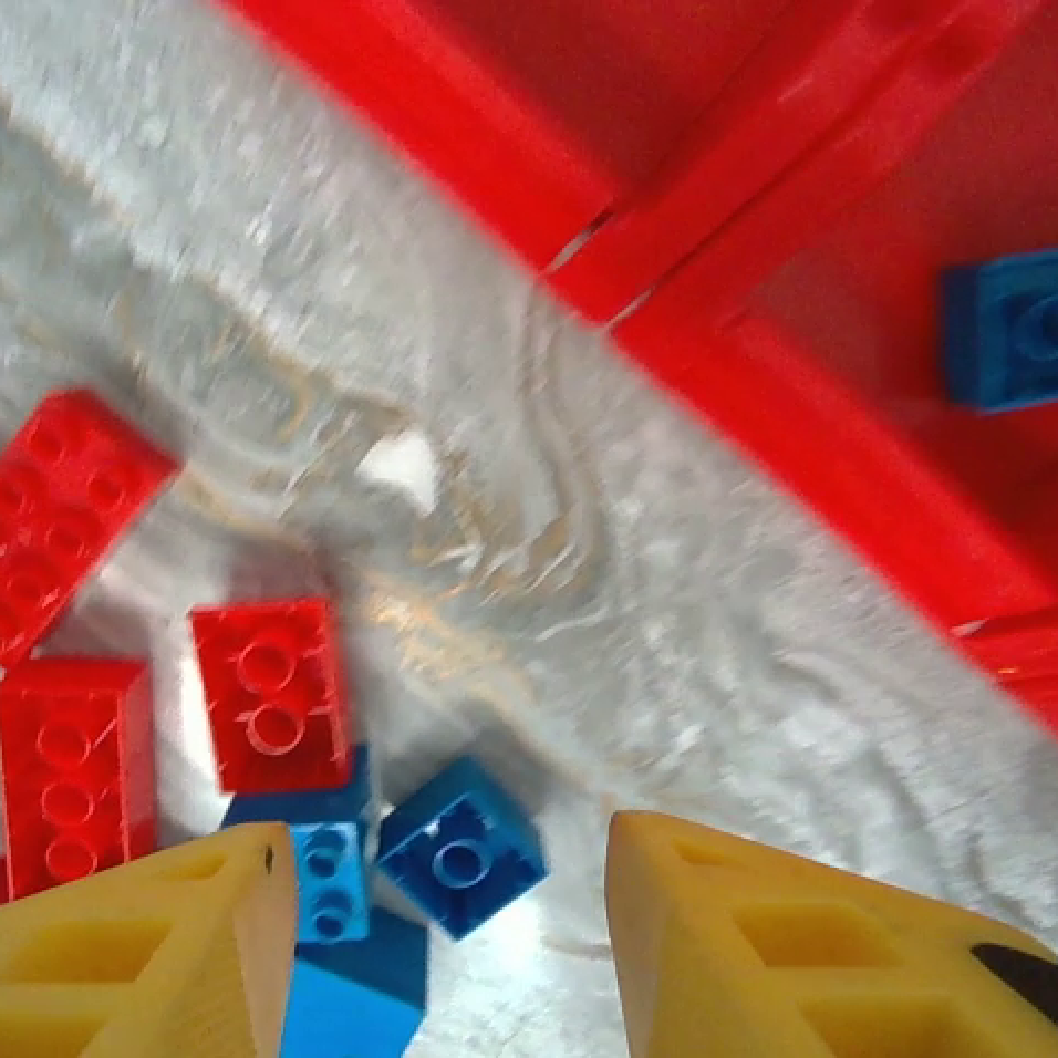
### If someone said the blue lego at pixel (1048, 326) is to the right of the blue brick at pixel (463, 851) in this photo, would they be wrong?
no

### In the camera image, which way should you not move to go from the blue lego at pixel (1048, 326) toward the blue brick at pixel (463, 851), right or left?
right

